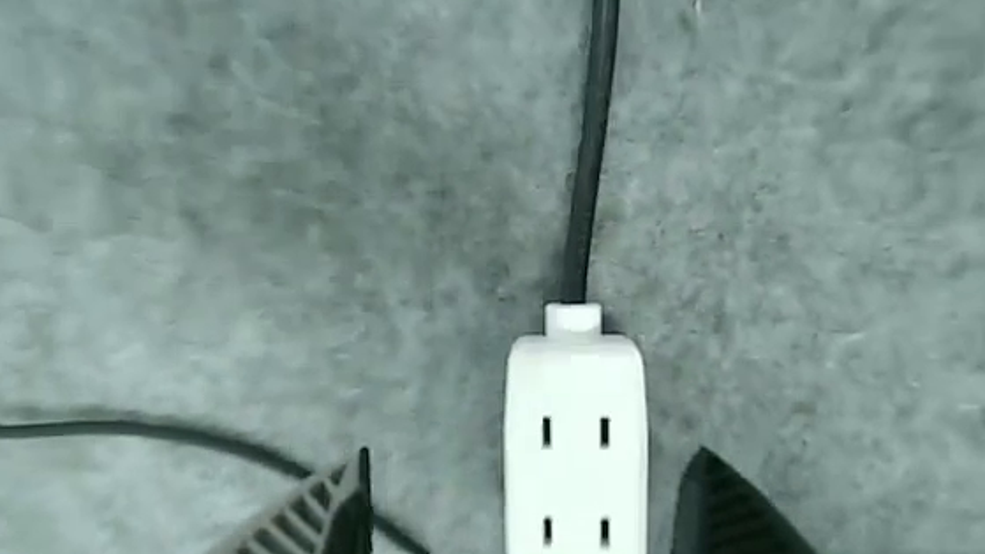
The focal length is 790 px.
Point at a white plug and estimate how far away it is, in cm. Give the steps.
Location: (577, 433)
Opposite edges: (504, 437), (647, 437)
Size in the image = 647 - 504 = 143 px
Physical size ≈ 2.8 cm
Distance = focal length * physical size / size in the image = 790 * 2.8 / 143 = 15.5 cm
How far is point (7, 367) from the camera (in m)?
0.207
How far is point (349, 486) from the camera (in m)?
0.116
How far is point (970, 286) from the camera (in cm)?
16.5
